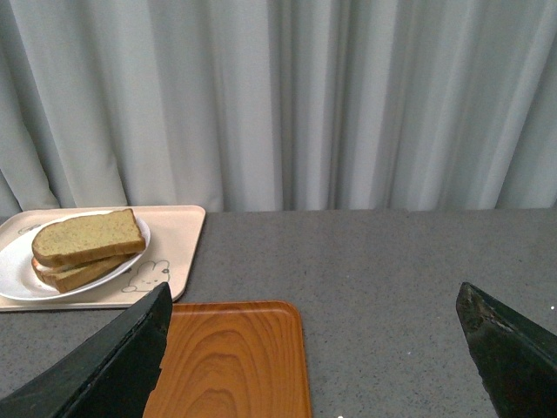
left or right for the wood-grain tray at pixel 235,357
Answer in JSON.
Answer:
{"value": "left"}
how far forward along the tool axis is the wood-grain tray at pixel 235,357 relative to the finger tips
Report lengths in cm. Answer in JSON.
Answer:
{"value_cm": 19.2}
